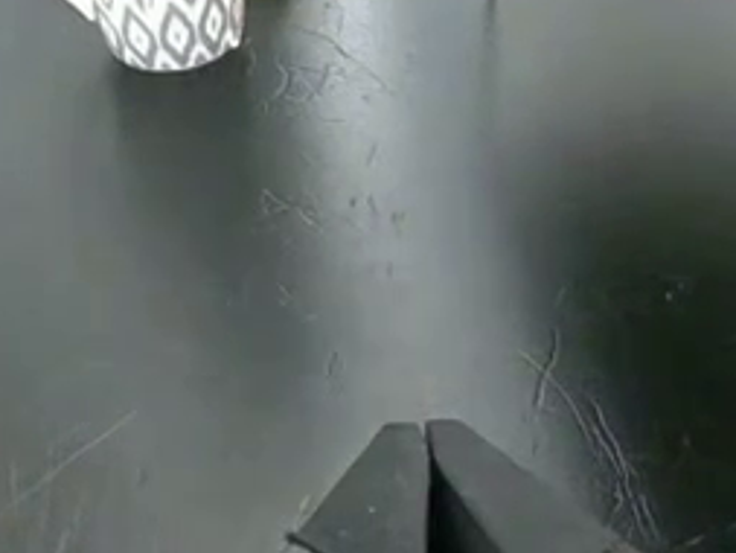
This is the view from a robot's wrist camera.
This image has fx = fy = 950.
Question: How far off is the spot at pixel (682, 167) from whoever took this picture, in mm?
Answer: 369

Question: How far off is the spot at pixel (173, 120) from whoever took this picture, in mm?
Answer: 403

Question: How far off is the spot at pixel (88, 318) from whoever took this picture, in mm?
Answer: 326

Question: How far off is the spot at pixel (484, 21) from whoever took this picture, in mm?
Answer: 445

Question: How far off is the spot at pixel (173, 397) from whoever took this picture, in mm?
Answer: 302

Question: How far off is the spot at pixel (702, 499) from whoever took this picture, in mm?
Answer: 269

